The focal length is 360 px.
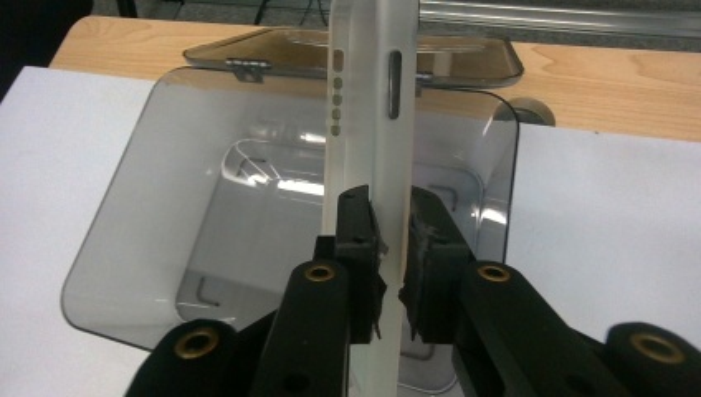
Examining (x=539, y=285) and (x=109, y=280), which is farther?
(x=539, y=285)

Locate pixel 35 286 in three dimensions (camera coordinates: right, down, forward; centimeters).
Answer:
(-28.2, 8.0, 32.0)

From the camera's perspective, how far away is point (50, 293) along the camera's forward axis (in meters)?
0.315

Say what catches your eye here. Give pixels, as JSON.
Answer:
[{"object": "see-through box", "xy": [124, 248]}, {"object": "white phone", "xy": [372, 124]}]

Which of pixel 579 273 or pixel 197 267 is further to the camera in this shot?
pixel 197 267

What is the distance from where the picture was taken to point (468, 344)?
72 millimetres

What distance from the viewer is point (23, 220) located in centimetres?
34.6

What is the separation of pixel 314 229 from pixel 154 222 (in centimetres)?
11.7

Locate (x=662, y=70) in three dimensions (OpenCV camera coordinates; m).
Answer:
(0.264, -0.108, 0.302)

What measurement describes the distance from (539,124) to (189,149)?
0.289 metres

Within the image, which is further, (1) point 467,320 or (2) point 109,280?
(2) point 109,280

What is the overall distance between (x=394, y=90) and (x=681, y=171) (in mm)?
285

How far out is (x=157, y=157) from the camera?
25.0 cm

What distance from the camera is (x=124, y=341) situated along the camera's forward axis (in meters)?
0.186

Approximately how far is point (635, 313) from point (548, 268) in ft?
0.187

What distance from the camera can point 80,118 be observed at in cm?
37.7

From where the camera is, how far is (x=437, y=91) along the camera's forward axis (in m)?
0.205

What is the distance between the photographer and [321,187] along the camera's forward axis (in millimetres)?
300
